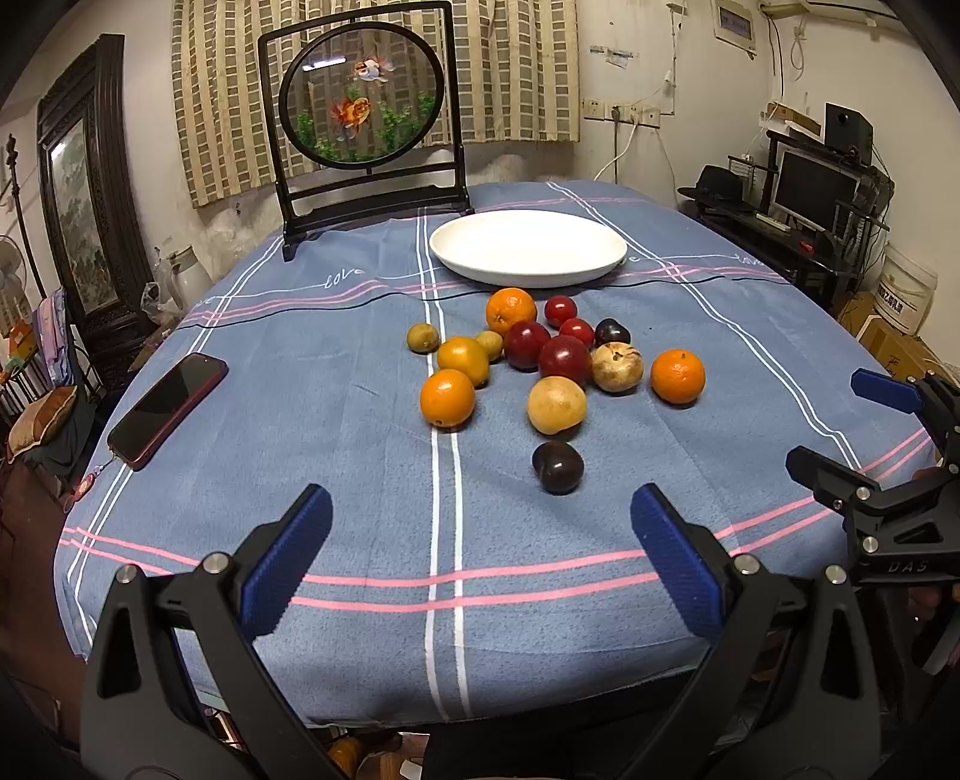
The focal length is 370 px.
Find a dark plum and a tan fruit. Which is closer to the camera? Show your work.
Dark plum: at (557, 467), depth ≈ 19.8 cm
Tan fruit: at (556, 405), depth ≈ 22.4 cm
Depths: 19.8 < 22.4
Closer: dark plum
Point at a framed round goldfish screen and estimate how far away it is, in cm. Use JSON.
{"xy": [366, 114], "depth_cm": 50.8}
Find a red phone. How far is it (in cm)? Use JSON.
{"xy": [168, 410], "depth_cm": 26.8}
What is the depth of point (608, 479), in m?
0.209
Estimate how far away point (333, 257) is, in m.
0.522
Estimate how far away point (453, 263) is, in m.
0.387
